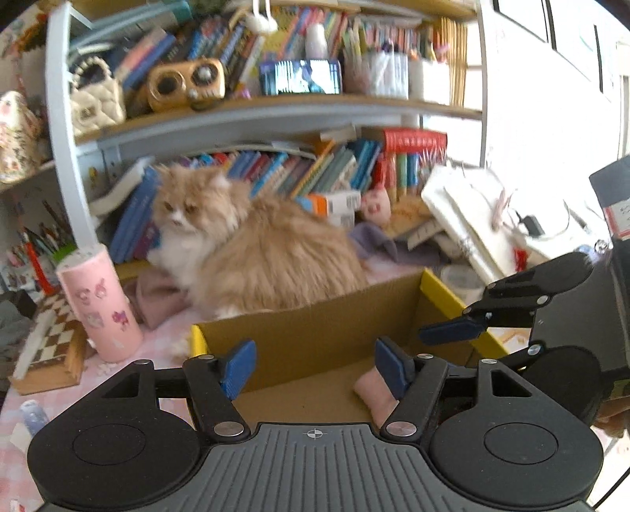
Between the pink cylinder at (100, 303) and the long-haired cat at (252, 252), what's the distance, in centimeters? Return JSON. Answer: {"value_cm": 22.9}
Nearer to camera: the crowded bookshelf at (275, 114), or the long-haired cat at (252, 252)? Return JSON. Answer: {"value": "long-haired cat"}
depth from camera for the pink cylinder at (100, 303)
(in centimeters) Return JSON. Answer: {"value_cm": 31.2}
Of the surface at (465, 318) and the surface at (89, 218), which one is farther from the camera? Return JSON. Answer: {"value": "surface at (89, 218)"}
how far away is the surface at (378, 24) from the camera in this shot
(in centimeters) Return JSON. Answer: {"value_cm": 49.4}
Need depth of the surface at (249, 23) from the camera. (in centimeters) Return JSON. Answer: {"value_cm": 32.9}
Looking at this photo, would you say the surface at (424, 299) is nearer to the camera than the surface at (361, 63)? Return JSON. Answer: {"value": true}
